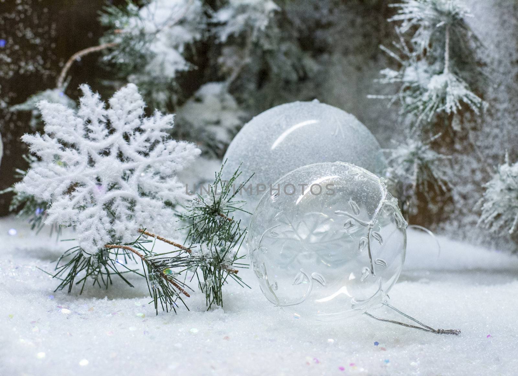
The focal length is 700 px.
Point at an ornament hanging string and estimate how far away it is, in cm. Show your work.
Position in the image: (416, 321)
Edges: (364, 313), (458, 334)
Size in the image = sqrt((458 - 364)^2 + (334 - 313)^2) = 96 px
Physical size: about 5.1 cm
Depth = focal length * physical size / size in the image = 700 * 5.1 / 96 = 37.2 cm
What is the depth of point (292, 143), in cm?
44.5
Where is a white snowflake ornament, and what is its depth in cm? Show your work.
Position in the image: (107, 167)
Edges: (25, 135), (182, 199)
Size in the image = sqrt((182 - 25)^2 + (199 - 135)^2) = 170 px
Physical size: about 9.5 cm
Depth = focal length * physical size / size in the image = 700 * 9.5 / 170 = 39.1 cm
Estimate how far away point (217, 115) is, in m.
0.623
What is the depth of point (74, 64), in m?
0.607
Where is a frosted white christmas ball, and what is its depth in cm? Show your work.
Position in the image: (297, 145)
Edges: (224, 159), (369, 131)
Size in the image = sqrt((369 - 224)^2 + (159 - 131)^2) = 148 px
Physical size: about 9.5 cm
Depth = focal length * physical size / size in the image = 700 * 9.5 / 148 = 44.9 cm
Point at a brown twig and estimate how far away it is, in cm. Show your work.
Position in the image: (184, 247)
Edges: (138, 230), (239, 271)
Size in the image = sqrt((239 - 138)^2 + (271 - 230)^2) = 109 px
Physical size: about 6.0 cm
Depth = focal length * physical size / size in the image = 700 * 6.0 / 109 = 38.5 cm
